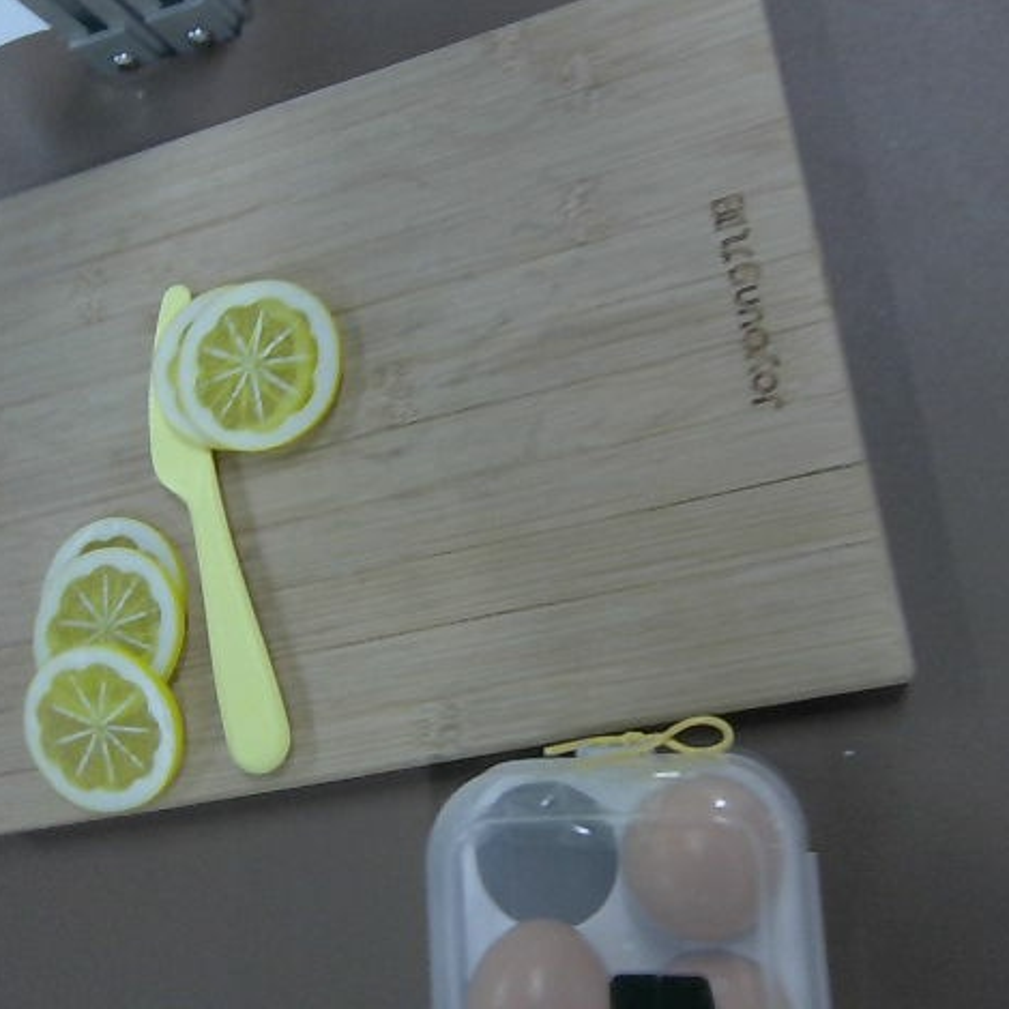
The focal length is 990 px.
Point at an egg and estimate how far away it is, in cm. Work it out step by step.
Pixel: (539, 967)
Edge pixels: (479, 963), (602, 963)
Size in pixels = 602 - 479 = 123 px
True size ~ 3.2 cm
Distance = focal length * true size / size in pixels = 990 * 3.2 / 123 = 25.8 cm
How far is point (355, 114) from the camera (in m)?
0.358
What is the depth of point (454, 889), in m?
0.292
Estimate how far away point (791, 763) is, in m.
0.300
